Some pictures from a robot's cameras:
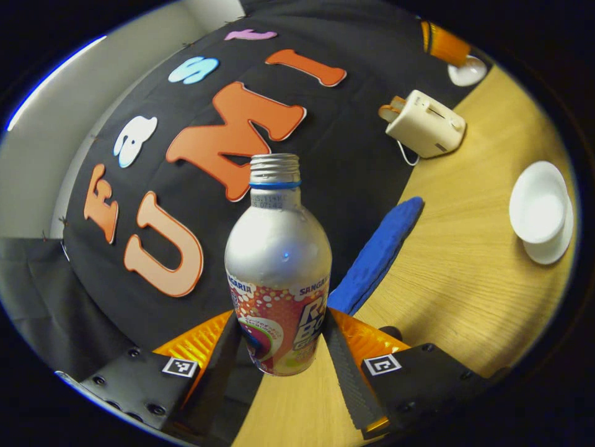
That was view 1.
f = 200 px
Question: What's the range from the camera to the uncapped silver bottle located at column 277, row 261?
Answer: Depth: 8.4 cm.

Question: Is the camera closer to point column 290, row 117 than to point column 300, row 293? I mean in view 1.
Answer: No.

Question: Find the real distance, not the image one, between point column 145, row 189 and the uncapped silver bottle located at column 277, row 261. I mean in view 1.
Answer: Roughly 68.7 cm.

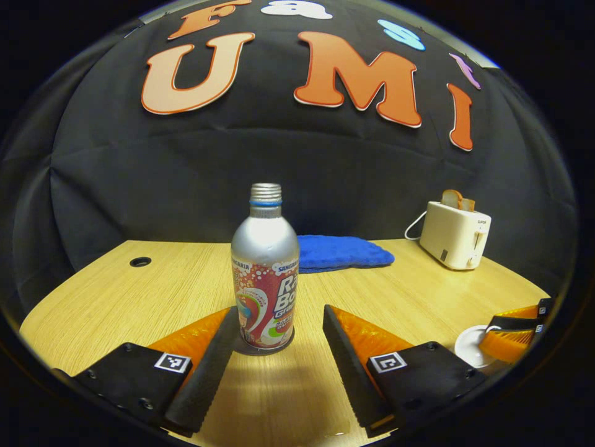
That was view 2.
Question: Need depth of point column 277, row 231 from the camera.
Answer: Point column 277, row 231 sits about 14.1 cm away.

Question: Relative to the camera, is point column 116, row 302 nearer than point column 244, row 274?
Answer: No.

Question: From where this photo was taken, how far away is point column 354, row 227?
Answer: Around 52.5 cm.

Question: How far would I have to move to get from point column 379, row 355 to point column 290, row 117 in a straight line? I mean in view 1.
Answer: Straight line: 63.1 cm.

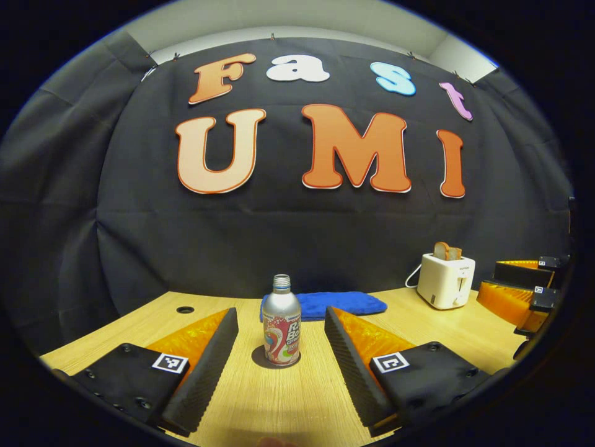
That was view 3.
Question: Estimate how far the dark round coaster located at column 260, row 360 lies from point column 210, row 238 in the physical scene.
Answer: It's about 42.9 cm.

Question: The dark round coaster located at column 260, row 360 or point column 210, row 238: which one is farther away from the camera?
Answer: It's point column 210, row 238.

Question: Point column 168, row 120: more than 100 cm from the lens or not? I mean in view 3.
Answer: No.

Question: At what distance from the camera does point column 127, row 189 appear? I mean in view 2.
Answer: Maybe 38.4 cm.

